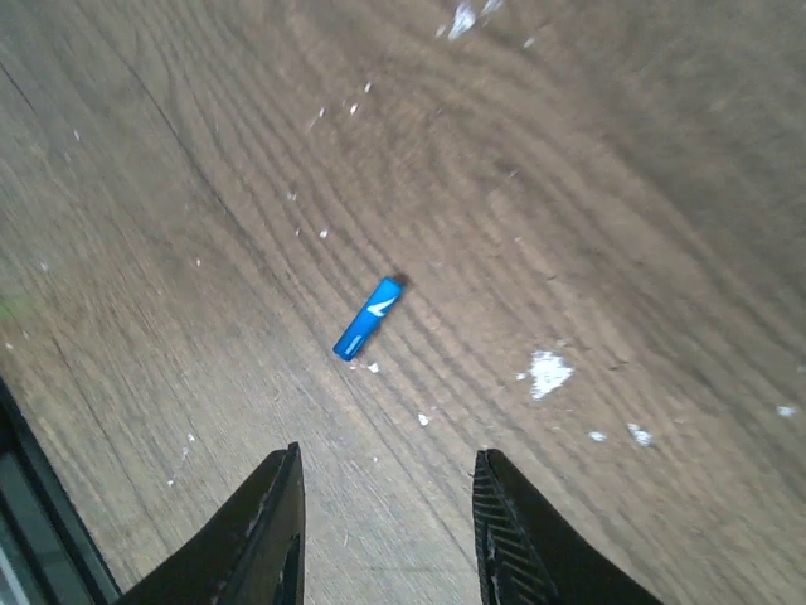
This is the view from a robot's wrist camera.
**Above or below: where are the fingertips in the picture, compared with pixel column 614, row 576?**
The fingertips appear above pixel column 614, row 576 in the picture.

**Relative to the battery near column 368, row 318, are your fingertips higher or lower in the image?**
In the image, the fingertips appear lower than the battery near column 368, row 318.

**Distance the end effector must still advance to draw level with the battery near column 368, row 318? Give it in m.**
0.126 metres forward.

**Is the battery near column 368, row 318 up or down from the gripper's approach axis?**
The gripper should go down.

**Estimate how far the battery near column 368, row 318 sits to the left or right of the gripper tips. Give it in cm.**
From here, 1.8 centimetres to the left.

